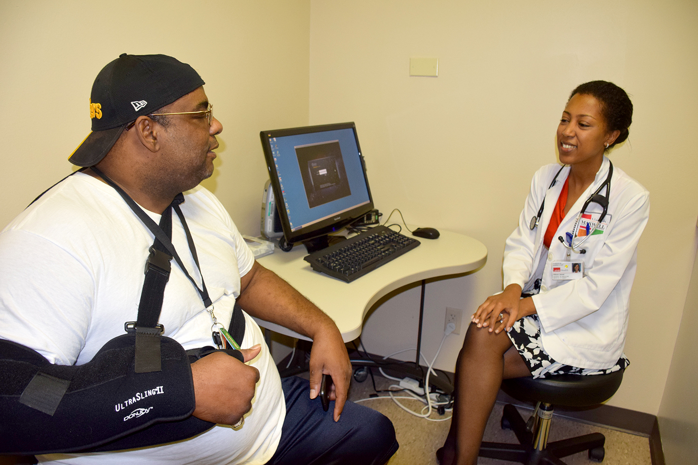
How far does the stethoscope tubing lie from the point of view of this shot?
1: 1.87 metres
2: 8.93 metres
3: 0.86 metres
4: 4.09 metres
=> 1: 1.87 metres
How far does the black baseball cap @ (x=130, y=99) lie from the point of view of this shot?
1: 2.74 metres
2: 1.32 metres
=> 2: 1.32 metres
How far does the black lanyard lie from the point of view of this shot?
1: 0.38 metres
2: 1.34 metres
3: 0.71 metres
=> 2: 1.34 metres
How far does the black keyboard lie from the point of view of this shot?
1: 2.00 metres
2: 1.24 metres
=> 1: 2.00 metres
